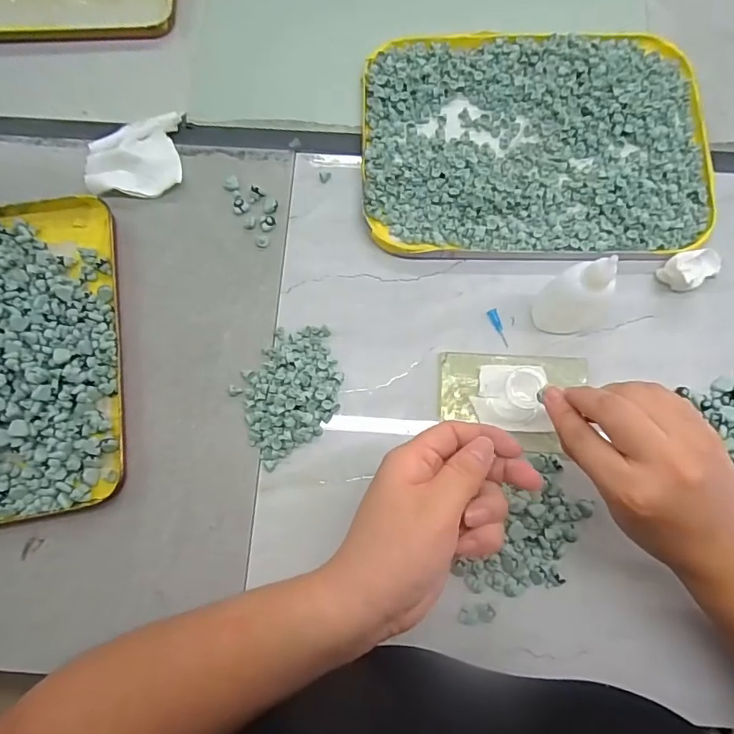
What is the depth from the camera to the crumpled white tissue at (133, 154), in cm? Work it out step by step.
Opposite edges: (84, 167), (182, 167)
Physical size parallel to the image plane ≈ 8.0 cm
Size in pixels = 182 - 84 = 98 px
Focal length ≈ 500 px
Depth = focal length × physical size / size in pixels = 500 × 8.0 / 98 = 40.8 cm
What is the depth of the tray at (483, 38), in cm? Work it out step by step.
Opposite edges: (360, 147), (712, 150)
Physical size parallel to the image plane ≈ 28.5 cm
Size in pixels = √((712 - 360)² + (150 - 147)²) = 352 px
Depth = focal length × physical size / size in pixels = 500 × 28.5 / 352 = 40.5 cm
